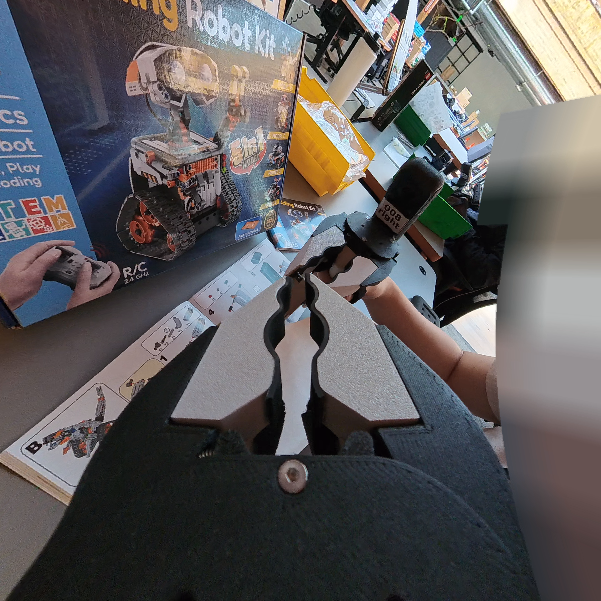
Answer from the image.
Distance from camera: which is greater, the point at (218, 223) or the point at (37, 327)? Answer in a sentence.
In terms of distance to the camera, between the point at (218, 223) and the point at (37, 327) the larger belongs to the point at (218, 223).
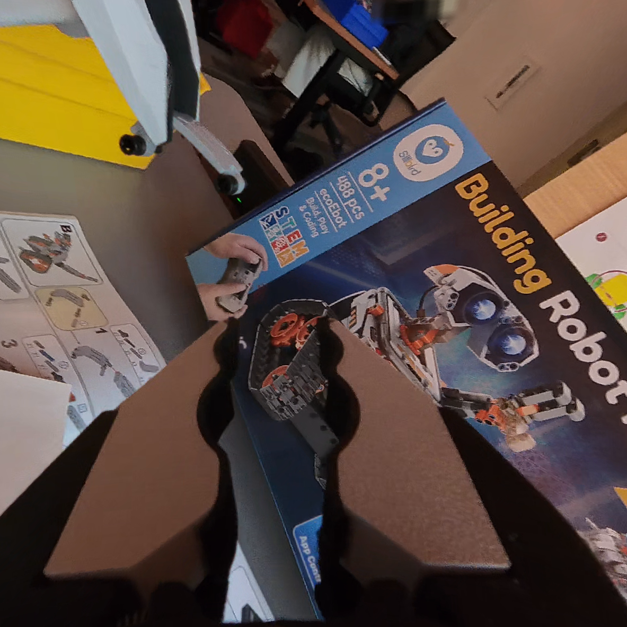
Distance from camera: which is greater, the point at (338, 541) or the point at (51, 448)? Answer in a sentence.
In terms of distance to the camera, between the point at (338, 541) and the point at (51, 448) the larger belongs to the point at (51, 448).
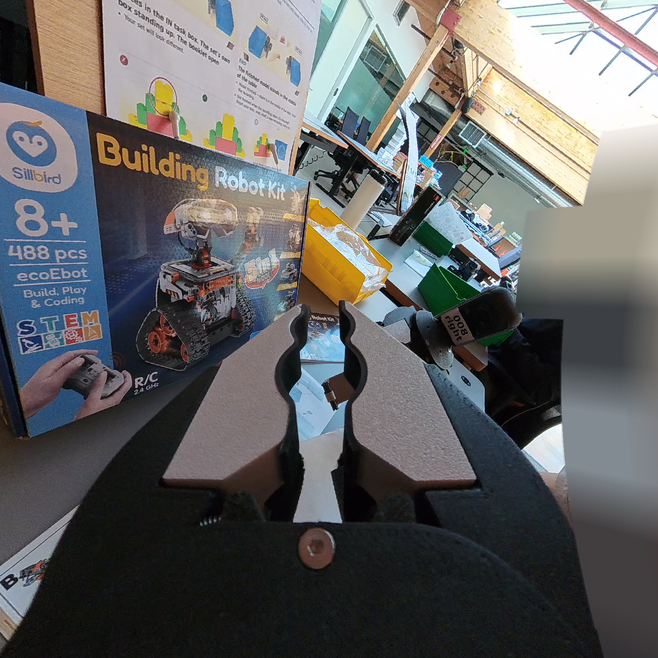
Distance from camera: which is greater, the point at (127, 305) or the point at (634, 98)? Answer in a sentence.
In terms of distance to the camera, between the point at (127, 305) and the point at (634, 98) the larger belongs to the point at (634, 98).
